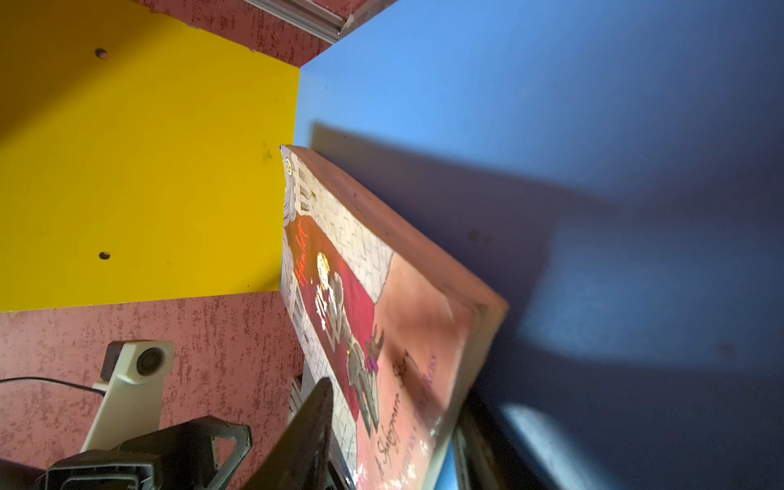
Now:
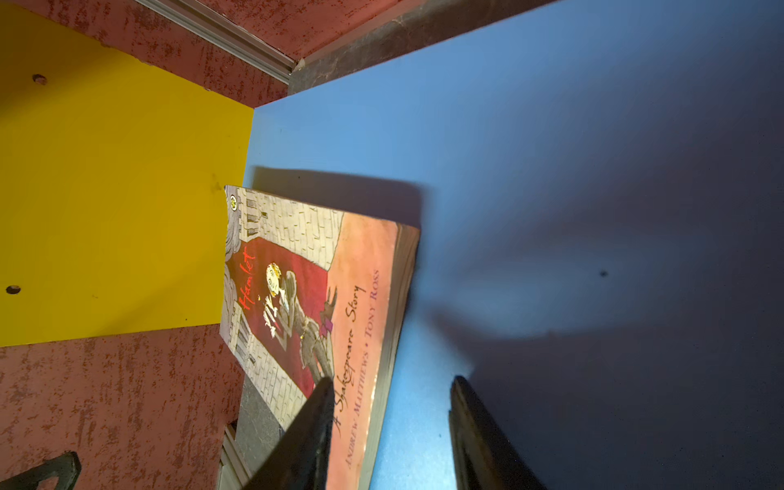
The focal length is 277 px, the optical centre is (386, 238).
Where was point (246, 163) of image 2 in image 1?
[295, 124]
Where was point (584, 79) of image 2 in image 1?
out of view
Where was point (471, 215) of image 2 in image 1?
[578, 163]
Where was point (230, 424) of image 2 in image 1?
[297, 377]
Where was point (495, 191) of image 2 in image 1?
[622, 123]
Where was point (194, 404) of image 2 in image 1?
[266, 357]
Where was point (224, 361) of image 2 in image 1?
[288, 322]
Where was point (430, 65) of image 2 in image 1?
out of view
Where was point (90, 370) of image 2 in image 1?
[183, 323]
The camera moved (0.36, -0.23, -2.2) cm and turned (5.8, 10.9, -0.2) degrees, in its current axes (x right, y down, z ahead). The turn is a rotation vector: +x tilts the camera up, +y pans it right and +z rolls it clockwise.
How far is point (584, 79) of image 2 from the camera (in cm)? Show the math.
In image 1: out of view, so can't triangulate
Estimated depth ≈ 8.2 cm
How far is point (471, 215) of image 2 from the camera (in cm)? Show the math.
In image 1: (578, 163)
Lens distortion: small
Without the rotation = (578, 163) rotated by (-5.8, -10.9, 0.2) degrees = (506, 199)
Disparity in x = 506 - 471 = 35 px
Pixels from centre = 506 - 386 = 120 px
Depth = (focal length × move right - pixels from centre × move ahead) / disparity = (277 × 0.36 - 120 × (-2.2)) / 35 = (99.72 - (-264)) / 35 = 363.72 / 35 = 10.4 cm
